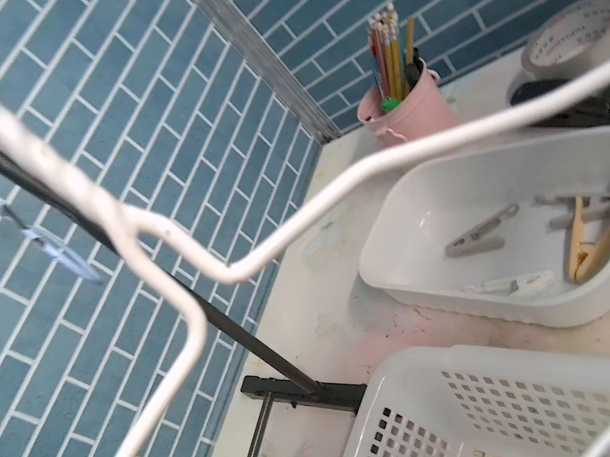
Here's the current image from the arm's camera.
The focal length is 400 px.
Say which is more distant from the camera: the white tray at pixel (x=563, y=306) or the tape roll at pixel (x=575, y=32). The tape roll.
Please verify whether the lens is less than 560mm from the spot at (x=240, y=153). Return a boolean. False
Depth reading at the spot at (x=172, y=160)? About 652mm.
Estimate the camera's range to the pink pencil cup at pixel (x=409, y=106). About 540mm.
Estimate the distance from the camera to the spot at (x=323, y=245). About 687mm.
What's the distance to the spot at (x=435, y=194) from the camera position? About 531mm.
Do you think the spot at (x=78, y=386) or the spot at (x=354, y=438) is closer to the camera? The spot at (x=354, y=438).
